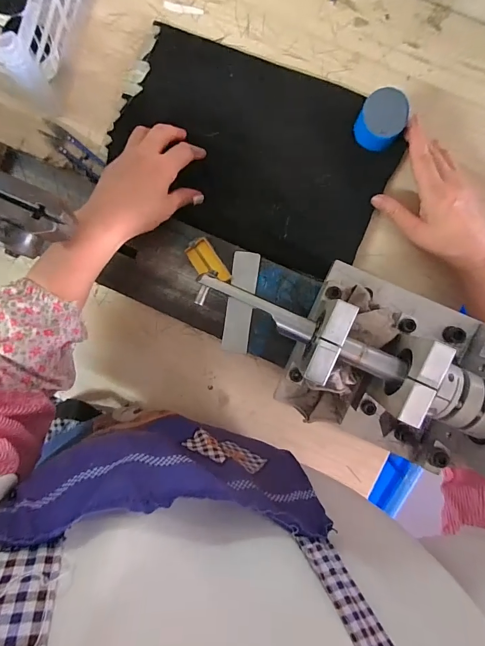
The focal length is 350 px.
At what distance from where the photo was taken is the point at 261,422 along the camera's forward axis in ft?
1.411

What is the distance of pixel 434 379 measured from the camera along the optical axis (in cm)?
23.5

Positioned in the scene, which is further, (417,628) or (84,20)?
(84,20)

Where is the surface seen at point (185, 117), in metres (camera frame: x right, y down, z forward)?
(-0.067, -0.242, 0.412)

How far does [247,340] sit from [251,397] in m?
0.085

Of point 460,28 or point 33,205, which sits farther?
point 460,28

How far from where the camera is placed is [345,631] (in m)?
0.194

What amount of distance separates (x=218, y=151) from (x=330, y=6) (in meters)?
0.205

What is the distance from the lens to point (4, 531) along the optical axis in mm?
179

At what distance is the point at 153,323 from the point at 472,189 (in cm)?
40.7

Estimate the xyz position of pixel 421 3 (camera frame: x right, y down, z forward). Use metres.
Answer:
(0.202, -0.362, 0.397)

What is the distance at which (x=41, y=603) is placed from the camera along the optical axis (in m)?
0.154

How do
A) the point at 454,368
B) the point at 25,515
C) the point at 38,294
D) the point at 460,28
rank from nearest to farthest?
the point at 25,515 < the point at 454,368 < the point at 38,294 < the point at 460,28

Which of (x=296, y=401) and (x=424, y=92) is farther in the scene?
(x=424, y=92)

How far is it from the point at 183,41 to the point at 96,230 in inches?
10.65

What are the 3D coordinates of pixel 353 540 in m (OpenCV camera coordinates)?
(0.082, 0.160, 0.258)

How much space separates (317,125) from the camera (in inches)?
16.13

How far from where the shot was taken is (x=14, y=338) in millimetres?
297

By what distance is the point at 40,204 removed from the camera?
0.270 m

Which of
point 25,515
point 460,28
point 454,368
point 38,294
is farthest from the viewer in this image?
point 460,28

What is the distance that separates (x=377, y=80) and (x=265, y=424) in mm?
420

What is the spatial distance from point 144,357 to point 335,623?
12.69 inches

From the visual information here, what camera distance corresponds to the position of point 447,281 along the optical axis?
395 millimetres
